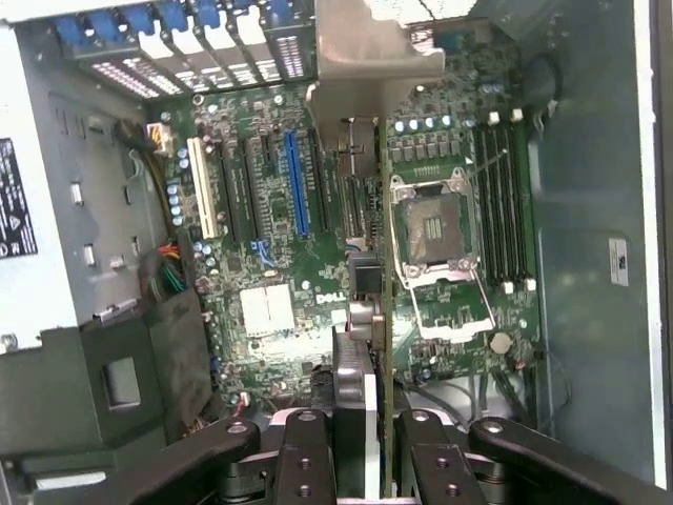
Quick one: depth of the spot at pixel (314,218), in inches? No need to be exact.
Somewhere near 15 inches.
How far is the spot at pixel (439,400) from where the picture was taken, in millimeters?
353 millimeters from the camera.
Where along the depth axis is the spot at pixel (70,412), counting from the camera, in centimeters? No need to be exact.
It's about 24 centimeters away.
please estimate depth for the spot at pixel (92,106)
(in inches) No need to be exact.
The spot at pixel (92,106) sits about 11 inches away.
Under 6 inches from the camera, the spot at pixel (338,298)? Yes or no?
No
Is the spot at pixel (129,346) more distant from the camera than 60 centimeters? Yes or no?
No
